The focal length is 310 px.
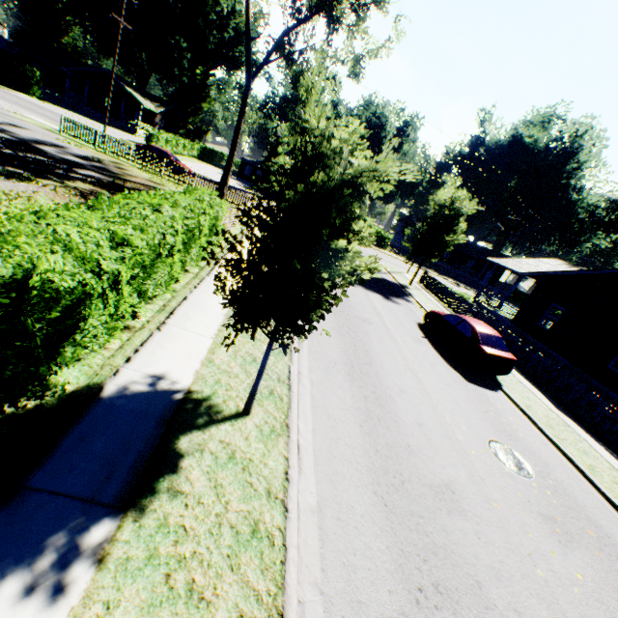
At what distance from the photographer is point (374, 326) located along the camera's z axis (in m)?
12.9

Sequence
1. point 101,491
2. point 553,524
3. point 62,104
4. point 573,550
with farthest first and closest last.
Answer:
point 62,104 → point 553,524 → point 573,550 → point 101,491

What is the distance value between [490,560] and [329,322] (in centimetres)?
765

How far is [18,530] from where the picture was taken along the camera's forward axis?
299 centimetres

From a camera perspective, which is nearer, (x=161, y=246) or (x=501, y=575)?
(x=501, y=575)

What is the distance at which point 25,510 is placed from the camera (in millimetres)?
3146

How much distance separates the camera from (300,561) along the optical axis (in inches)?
152

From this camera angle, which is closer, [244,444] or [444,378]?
[244,444]

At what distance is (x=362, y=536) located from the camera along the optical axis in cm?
448

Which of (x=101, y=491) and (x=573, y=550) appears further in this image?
(x=573, y=550)

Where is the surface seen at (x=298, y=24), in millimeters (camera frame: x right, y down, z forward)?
(-681, -19096, 20750)

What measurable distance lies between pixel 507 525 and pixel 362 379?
4.11 metres

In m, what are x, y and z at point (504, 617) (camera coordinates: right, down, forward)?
(2.69, 4.24, 4.25)

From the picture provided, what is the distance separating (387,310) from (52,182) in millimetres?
15983

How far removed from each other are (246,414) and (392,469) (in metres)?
2.99

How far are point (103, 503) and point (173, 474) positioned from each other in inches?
30.9

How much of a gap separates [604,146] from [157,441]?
276 feet

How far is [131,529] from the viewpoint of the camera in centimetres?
335

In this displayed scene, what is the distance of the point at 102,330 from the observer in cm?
498

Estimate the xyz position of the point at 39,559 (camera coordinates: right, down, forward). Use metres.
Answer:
(-2.51, 2.33, 2.88)

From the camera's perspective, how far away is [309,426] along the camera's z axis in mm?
6070

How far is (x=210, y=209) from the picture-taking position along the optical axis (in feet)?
33.7

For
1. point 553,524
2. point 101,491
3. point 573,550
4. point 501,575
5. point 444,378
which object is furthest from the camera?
point 444,378
